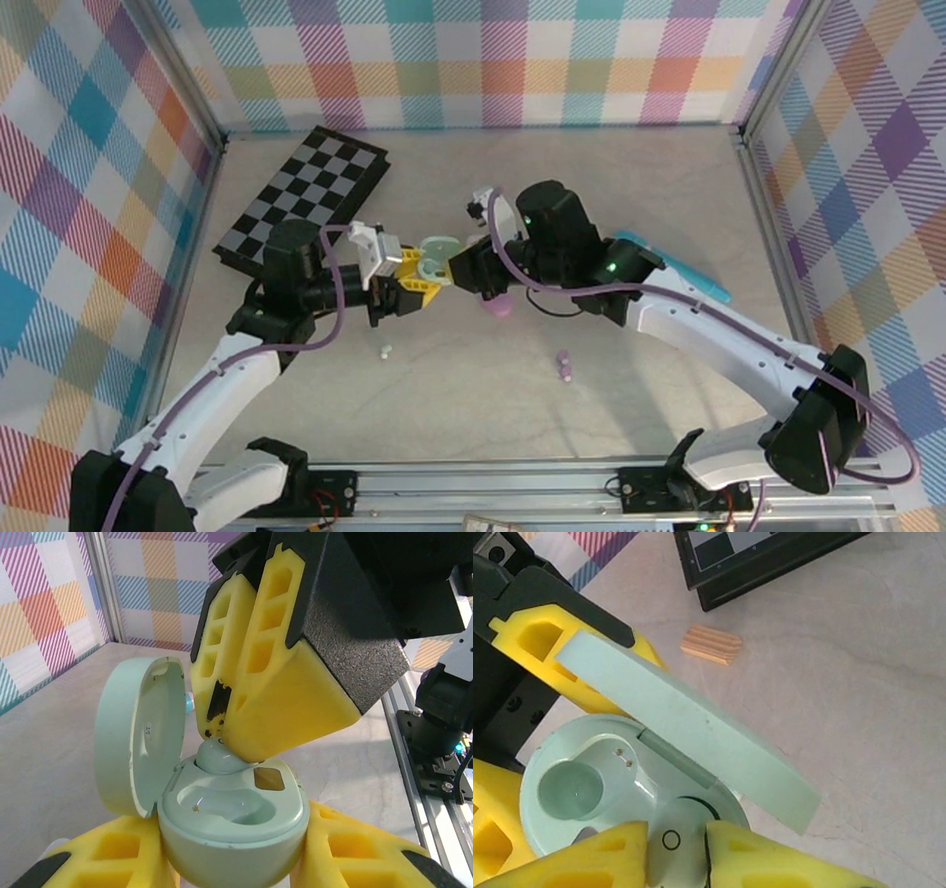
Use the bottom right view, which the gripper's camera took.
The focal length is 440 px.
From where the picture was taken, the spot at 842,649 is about 40.3 cm away.
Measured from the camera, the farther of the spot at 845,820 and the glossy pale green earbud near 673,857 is the spot at 845,820.
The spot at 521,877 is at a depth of 6.7 cm.
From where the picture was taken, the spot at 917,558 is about 41.1 cm away.
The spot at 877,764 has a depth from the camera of 35.1 cm.
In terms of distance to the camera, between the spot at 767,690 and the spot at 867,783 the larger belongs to the spot at 767,690.
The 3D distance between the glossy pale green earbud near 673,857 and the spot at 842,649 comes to 34.3 cm.
